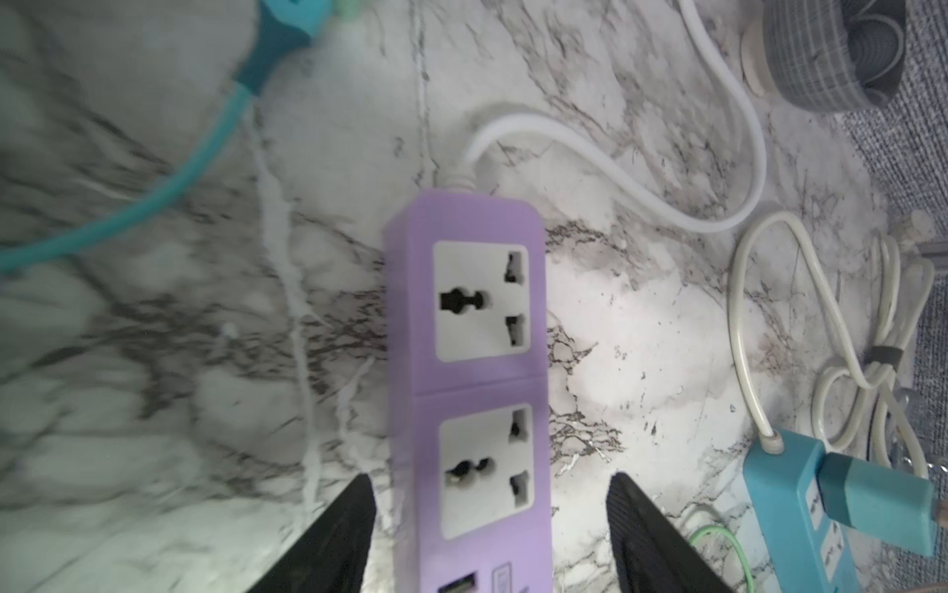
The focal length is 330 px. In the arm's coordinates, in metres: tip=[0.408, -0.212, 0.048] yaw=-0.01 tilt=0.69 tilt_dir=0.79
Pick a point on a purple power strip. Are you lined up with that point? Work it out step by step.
Purple power strip: at (477, 360)
Going straight down, the gripper lands at: (484, 490)
Error right in the picture: about -0.001 m
Error up in the picture: about 0.035 m
Picture right, in the arm's axes = (cos(yaw), sin(yaw)) = (cos(-0.01), sin(-0.01)) = (1.000, -0.010)
Picture up, in the arm's axes = (-sin(yaw), cos(yaw)) = (0.010, 1.000)
Move = error right * picture right + error up * picture up = -0.001 * (1.000, -0.010) + 0.035 * (0.010, 1.000) = (-0.001, 0.035) m
New position = tip + move = (0.408, -0.212) + (-0.001, 0.035) = (0.407, -0.177) m
Length of the move = sqrt((-0.001)^2 + 0.035^2) = 0.035 m
Lined up (within 0.02 m)? 0.035 >= 0.02, so no
